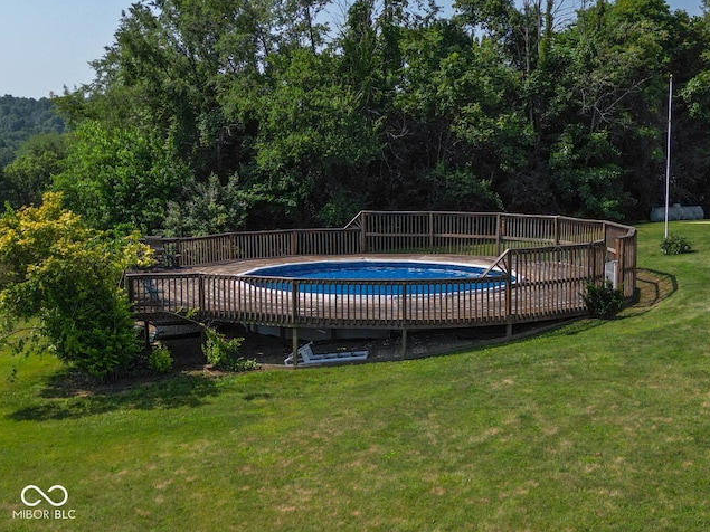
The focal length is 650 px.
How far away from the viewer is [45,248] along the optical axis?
10503 mm

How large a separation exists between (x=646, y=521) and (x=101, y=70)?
107 feet

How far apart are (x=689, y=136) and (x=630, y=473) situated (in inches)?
1187

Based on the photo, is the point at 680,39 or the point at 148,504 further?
the point at 680,39

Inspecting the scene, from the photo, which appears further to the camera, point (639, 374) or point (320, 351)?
point (320, 351)

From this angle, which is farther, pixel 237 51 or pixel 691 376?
pixel 237 51

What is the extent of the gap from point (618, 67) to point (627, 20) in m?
4.42

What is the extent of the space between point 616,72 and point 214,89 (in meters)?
15.7

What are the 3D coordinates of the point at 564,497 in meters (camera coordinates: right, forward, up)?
(2.01, 6.30, -2.23)

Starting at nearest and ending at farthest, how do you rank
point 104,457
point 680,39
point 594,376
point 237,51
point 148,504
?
point 148,504, point 104,457, point 594,376, point 237,51, point 680,39

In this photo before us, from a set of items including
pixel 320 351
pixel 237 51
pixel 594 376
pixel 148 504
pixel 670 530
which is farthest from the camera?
pixel 237 51

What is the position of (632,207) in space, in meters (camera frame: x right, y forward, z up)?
(12.73, 30.07, 2.69)

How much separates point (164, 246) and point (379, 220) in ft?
23.6

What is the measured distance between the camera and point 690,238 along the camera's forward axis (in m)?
21.3

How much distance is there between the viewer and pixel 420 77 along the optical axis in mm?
25568

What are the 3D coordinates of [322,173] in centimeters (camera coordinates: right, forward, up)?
(-121, 2437, 343)

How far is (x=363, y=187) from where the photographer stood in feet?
83.3

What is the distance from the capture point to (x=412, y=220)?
71.0 ft

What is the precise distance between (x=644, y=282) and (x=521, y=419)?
8.55 metres

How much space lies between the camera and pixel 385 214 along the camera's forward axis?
20623 millimetres

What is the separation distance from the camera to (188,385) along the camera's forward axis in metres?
10.7

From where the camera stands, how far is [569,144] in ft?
86.6

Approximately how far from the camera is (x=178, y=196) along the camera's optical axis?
23.0 meters
